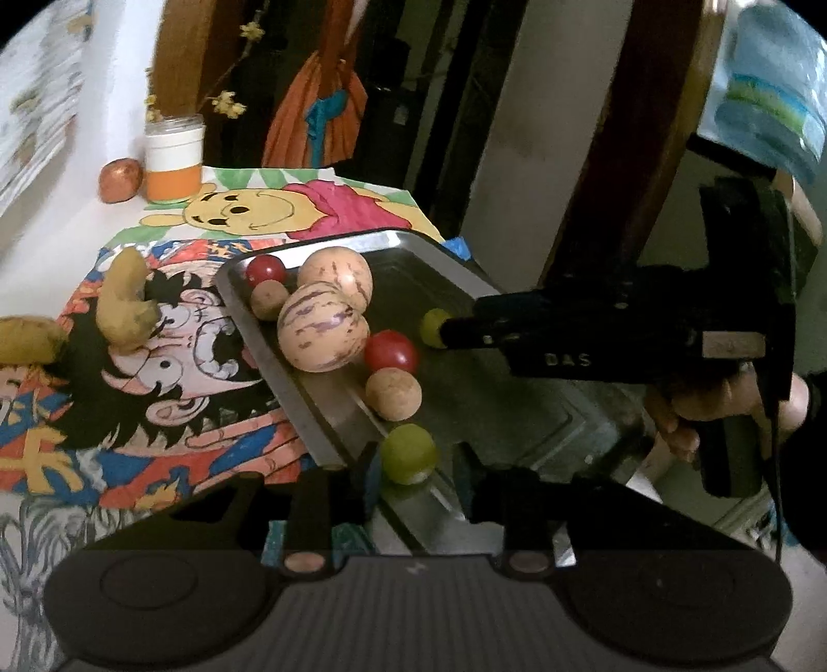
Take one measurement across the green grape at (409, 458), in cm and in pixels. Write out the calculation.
True span ≈ 2.6 cm
Opposite edges: (394, 428), (421, 481)
Apparent span = sqrt((421 - 394)^2 + (481 - 428)^2) = 59 px
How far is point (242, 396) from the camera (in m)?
0.20
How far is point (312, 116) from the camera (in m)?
0.84
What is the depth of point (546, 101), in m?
1.05
